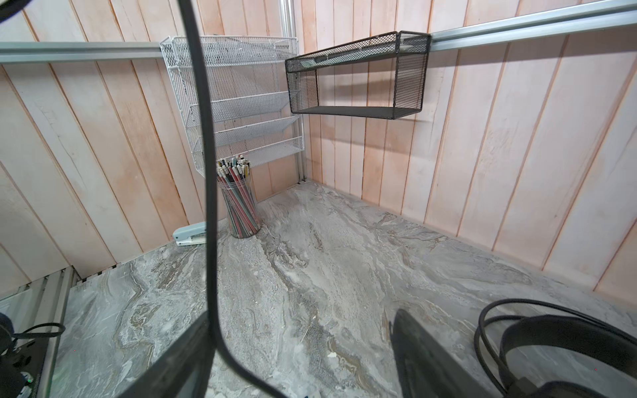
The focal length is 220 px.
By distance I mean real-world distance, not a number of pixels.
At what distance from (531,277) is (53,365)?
0.810m

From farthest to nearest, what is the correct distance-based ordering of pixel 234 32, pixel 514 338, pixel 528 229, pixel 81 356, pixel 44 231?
pixel 234 32, pixel 44 231, pixel 528 229, pixel 81 356, pixel 514 338

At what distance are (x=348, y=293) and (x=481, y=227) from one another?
339 millimetres

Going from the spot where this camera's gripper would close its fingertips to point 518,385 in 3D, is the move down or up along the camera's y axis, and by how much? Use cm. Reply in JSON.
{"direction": "down", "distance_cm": 13.2}

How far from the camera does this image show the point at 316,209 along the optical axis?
669 mm

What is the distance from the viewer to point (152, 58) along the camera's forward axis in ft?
1.804

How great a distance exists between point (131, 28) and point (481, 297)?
88.1cm

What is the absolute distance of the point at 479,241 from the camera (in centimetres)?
50.2

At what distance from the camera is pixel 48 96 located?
46.5 cm

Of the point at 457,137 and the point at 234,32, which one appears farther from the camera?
the point at 234,32

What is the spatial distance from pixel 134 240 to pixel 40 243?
0.580 feet

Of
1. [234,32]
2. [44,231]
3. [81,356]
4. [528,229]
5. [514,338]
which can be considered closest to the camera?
[514,338]

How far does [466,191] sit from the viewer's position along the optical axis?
1.626 feet

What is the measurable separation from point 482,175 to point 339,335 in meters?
0.419

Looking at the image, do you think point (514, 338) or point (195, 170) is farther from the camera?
point (195, 170)

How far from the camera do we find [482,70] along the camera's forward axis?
16.52 inches

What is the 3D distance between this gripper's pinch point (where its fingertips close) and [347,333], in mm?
302

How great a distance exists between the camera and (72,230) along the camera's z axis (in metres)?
0.546

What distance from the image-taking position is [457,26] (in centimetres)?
42.6

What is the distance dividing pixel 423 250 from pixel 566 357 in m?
0.224

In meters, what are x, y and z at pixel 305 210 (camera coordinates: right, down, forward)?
(0.006, 0.046, 0.676)

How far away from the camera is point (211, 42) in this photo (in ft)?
1.699

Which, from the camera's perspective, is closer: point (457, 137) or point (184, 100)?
point (457, 137)

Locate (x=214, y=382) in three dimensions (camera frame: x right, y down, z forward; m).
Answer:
(-0.121, 0.243, 0.306)

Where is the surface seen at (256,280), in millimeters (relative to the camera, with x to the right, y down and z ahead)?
(-94, 165, 458)

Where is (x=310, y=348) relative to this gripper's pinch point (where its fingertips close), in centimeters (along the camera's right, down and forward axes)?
(1.3, 16.5, 23.8)

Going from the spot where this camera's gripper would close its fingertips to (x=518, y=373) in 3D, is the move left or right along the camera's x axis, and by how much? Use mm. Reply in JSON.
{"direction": "right", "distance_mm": 276}
